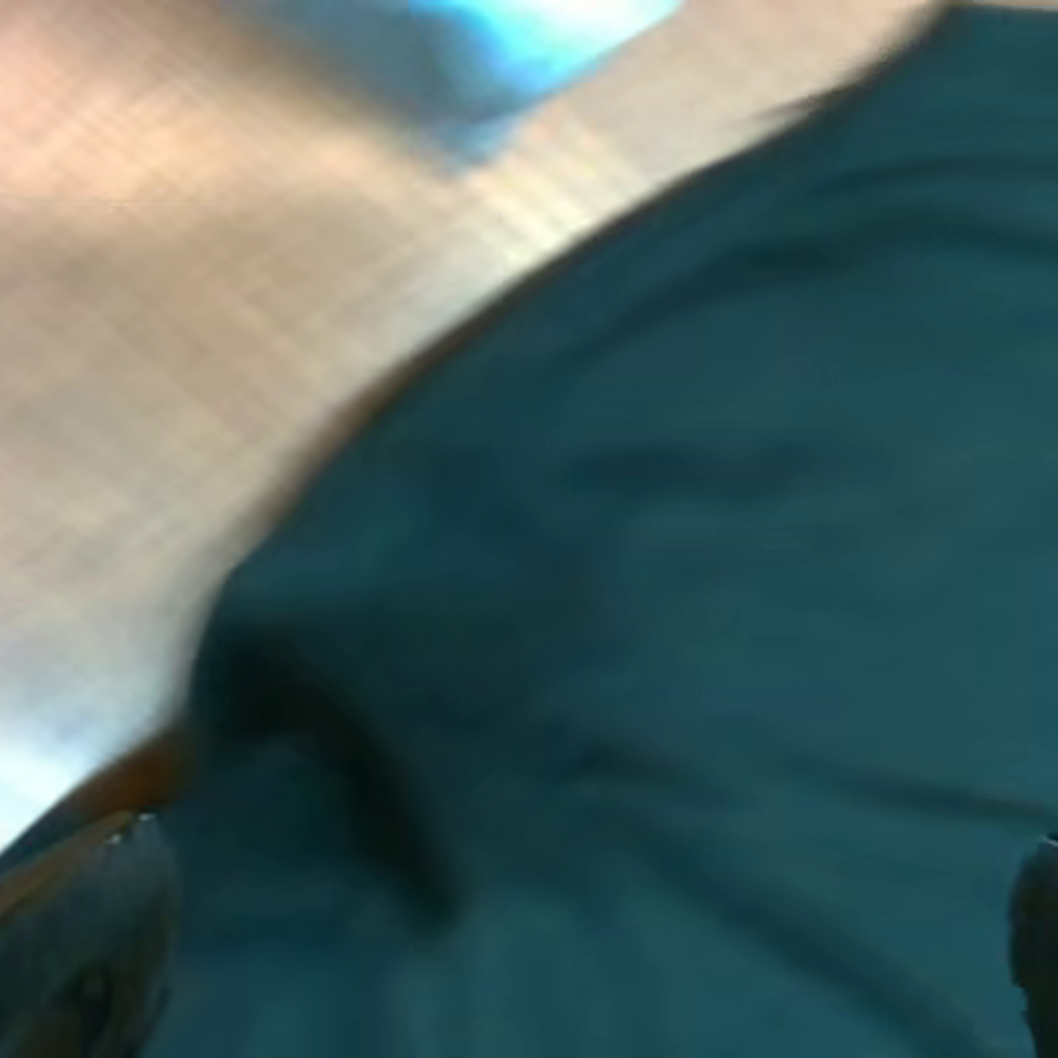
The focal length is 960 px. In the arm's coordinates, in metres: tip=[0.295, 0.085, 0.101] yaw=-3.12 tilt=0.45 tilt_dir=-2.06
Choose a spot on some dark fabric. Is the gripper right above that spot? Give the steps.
Dark fabric: pixel (891, 530)
Spot straight below the gripper: (474, 658)
Gap right in the image ≈ 0.095 m
Gap up in the image ≈ 0.027 m
Image right, in the arm's axes = (cos(yaw), sin(yaw)) = (cos(-3.12), sin(-3.12)) = (-1.000, -0.022)
Image up, in the arm's axes = (-sin(yaw), cos(yaw)) = (0.022, -1.000)
Move = gap right · image right + gap up · image up = 0.095 · (-1.000, -0.022) + 0.027 · (0.022, -1.000) = (-0.094, -0.029) m
New position = tip + move = (0.295, 0.085) + (-0.094, -0.029) = (0.201, 0.056) m
Length of the move = √((-0.094)² + (-0.029)²) = 0.098 m
Lined up (within 0.02 m)? 0.098 ≥ 0.02, so no
